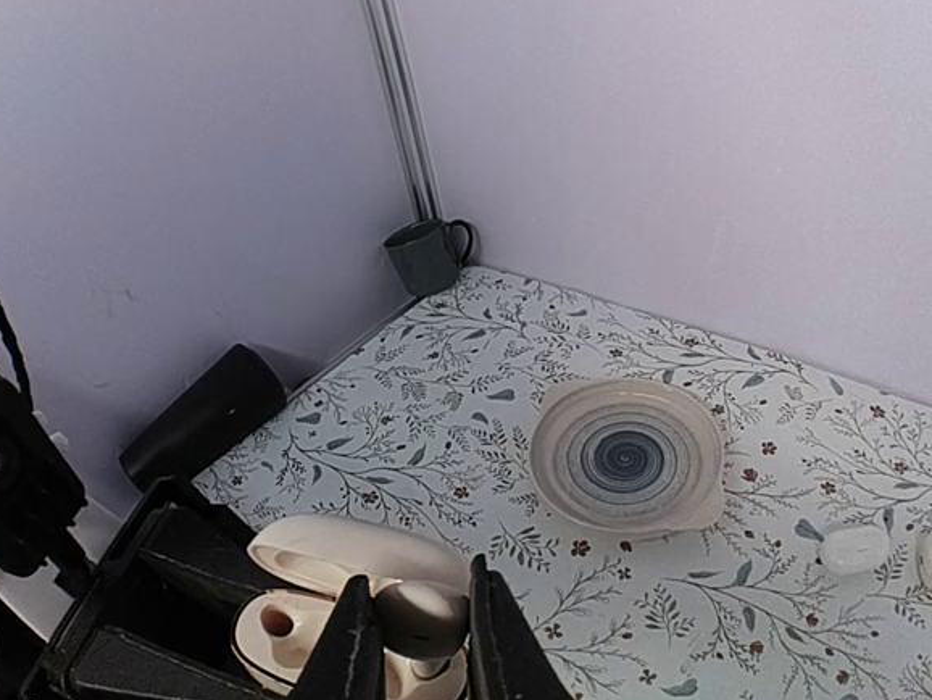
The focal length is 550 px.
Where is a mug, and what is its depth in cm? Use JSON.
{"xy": [428, 262], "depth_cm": 78.1}
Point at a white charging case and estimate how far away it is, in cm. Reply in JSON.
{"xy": [313, 550], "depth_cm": 10.6}
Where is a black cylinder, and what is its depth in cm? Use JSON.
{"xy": [239, 394], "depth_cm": 61.1}
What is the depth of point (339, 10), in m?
0.642
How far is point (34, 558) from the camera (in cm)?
11.3
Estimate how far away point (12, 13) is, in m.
0.377
